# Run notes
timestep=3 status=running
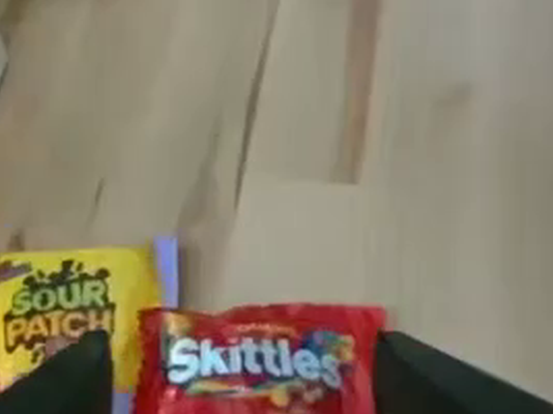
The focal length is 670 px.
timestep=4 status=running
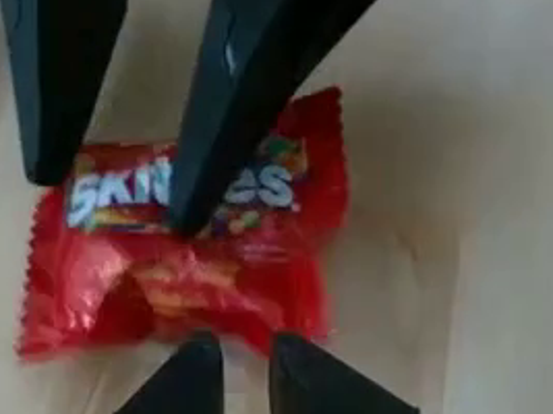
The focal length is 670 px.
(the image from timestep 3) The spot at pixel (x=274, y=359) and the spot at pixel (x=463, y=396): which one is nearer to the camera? Measured from the camera, the closer of the spot at pixel (x=274, y=359) and the spot at pixel (x=463, y=396) is the spot at pixel (x=463, y=396).
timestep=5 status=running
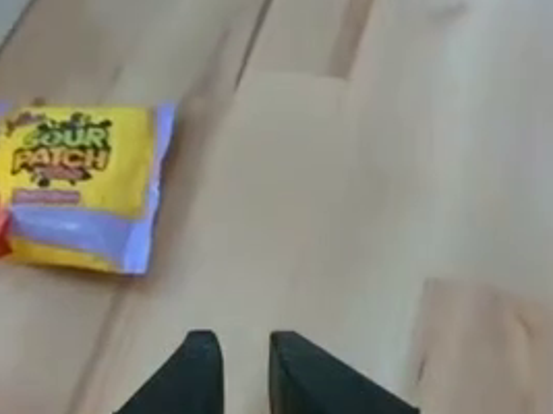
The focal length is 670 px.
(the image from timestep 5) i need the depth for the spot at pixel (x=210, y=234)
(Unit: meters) The camera depth at the spot at pixel (x=210, y=234) is 0.247m.
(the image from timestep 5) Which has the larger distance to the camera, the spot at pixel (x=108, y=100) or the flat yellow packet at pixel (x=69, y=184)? For the spot at pixel (x=108, y=100) versus the flat yellow packet at pixel (x=69, y=184), the deeper object is the spot at pixel (x=108, y=100).
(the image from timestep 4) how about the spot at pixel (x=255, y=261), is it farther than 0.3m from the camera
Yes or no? No.
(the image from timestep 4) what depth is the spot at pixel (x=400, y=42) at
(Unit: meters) The estimated depth of the spot at pixel (x=400, y=42) from the camera is 0.191m.
